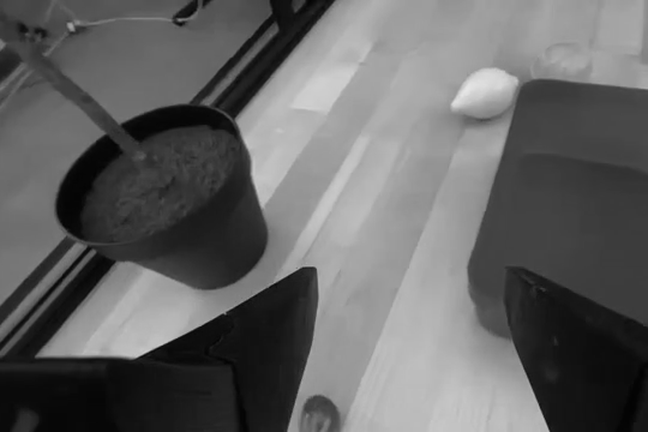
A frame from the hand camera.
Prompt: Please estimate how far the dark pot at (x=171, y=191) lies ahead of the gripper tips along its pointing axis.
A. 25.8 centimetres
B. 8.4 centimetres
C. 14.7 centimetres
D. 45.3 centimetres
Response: C

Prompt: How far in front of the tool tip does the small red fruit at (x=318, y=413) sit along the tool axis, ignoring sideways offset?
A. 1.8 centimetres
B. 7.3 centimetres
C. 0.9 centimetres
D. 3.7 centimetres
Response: B

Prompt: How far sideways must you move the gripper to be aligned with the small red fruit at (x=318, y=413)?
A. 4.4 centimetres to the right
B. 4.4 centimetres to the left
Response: B

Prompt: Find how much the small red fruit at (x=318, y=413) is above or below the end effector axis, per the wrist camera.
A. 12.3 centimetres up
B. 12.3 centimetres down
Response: B

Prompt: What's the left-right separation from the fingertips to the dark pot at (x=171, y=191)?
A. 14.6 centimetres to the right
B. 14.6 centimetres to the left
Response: B

